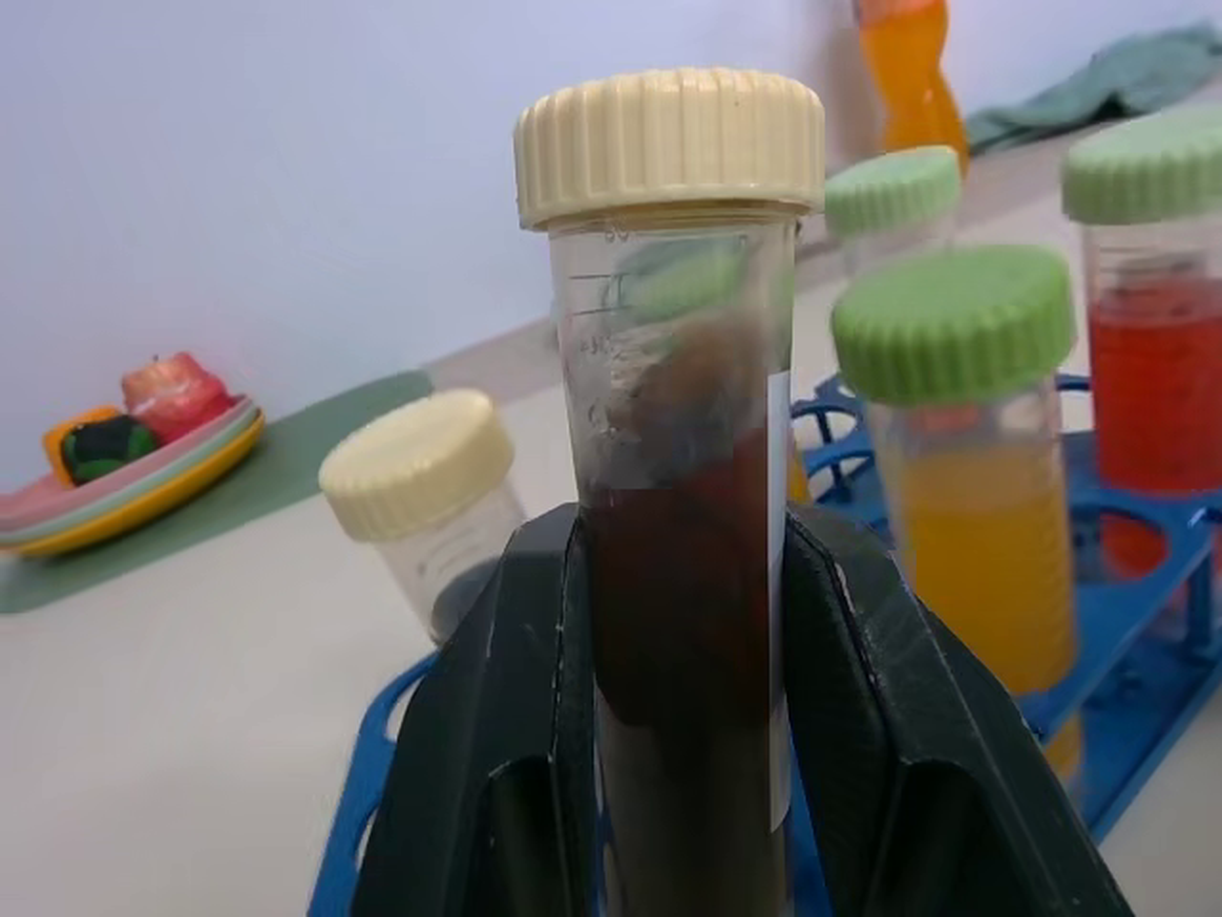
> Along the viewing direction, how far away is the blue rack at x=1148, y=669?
0.171 meters
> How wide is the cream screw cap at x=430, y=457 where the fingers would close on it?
0.033 meters
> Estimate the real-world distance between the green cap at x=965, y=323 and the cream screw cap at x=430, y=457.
0.086 meters
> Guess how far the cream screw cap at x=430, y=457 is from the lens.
0.130 meters
